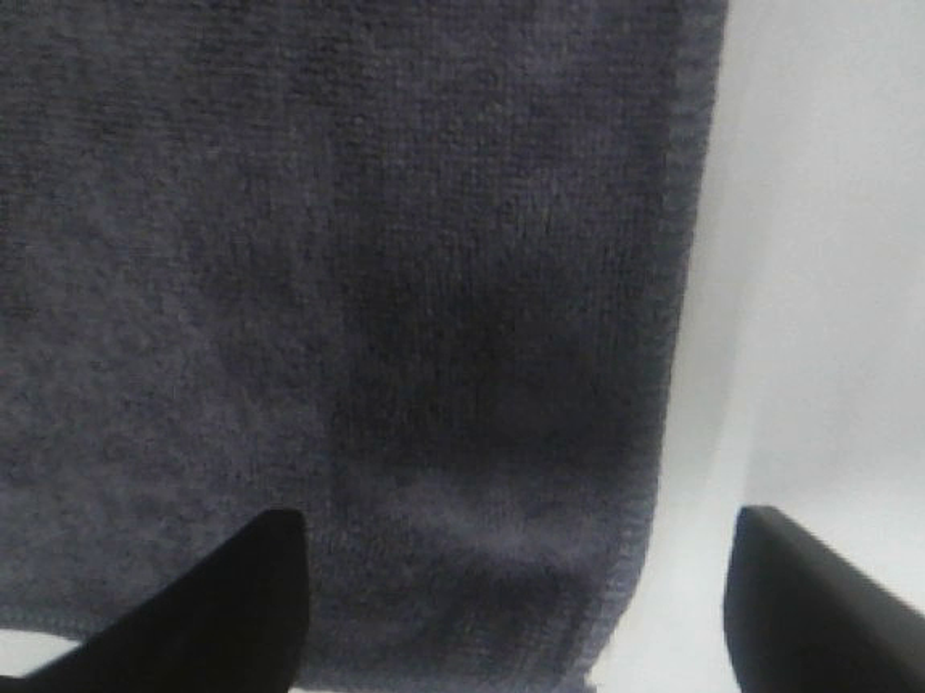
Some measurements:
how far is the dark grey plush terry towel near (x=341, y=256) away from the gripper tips 2 in
